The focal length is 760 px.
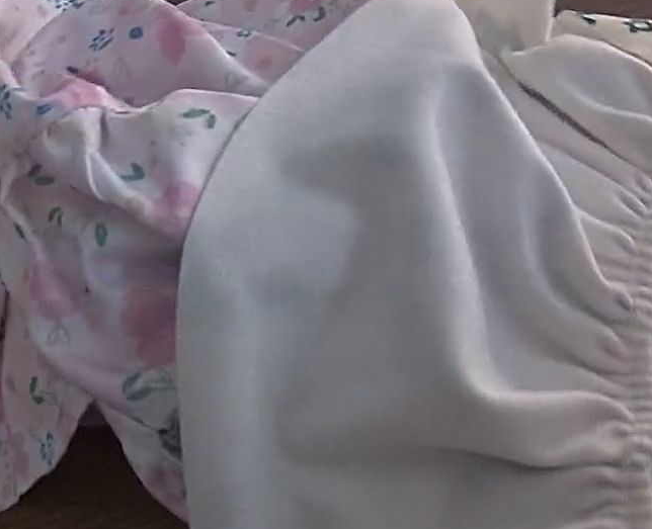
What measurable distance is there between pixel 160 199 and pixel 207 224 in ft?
0.048

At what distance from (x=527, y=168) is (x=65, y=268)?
0.367 ft

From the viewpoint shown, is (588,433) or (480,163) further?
(480,163)

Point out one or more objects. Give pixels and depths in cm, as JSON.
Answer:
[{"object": "white garment", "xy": [460, 346], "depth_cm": 14.5}]

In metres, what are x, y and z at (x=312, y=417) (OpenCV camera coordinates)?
(-0.003, 0.030, 0.148)

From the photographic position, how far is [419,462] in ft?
0.473

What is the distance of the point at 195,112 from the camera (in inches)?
6.96

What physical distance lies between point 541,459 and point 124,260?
0.335ft

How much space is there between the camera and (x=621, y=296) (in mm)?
161

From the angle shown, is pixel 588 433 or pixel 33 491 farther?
pixel 33 491

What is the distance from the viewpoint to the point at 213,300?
154mm

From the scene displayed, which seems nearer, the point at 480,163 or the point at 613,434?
the point at 613,434

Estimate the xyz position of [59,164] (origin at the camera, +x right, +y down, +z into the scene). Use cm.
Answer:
(-6.3, -2.6, 17.3)

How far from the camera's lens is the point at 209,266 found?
15.5 cm

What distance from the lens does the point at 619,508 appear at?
0.439 feet

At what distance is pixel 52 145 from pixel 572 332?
0.422ft

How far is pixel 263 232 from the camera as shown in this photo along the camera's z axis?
0.521 ft

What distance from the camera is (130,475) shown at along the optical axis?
20.2 centimetres
